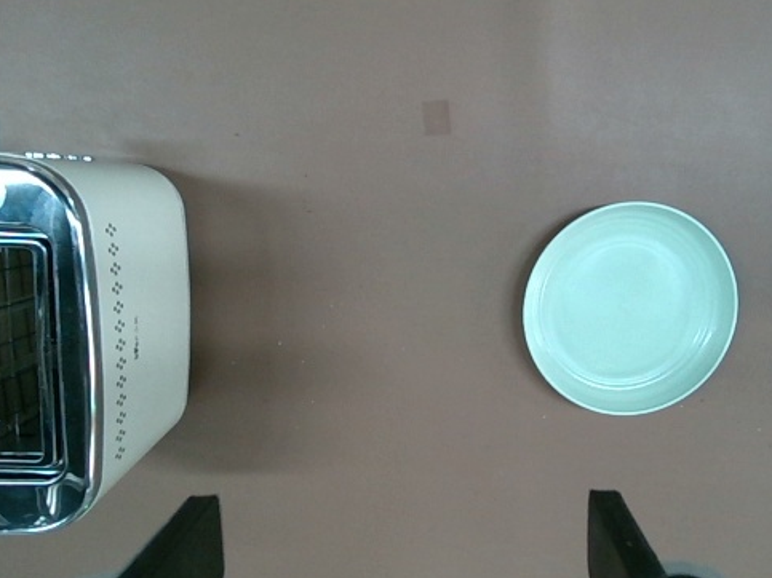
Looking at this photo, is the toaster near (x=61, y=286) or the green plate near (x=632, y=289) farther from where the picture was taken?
green plate
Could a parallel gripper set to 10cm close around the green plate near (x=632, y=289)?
No
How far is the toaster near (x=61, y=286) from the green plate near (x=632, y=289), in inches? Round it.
18
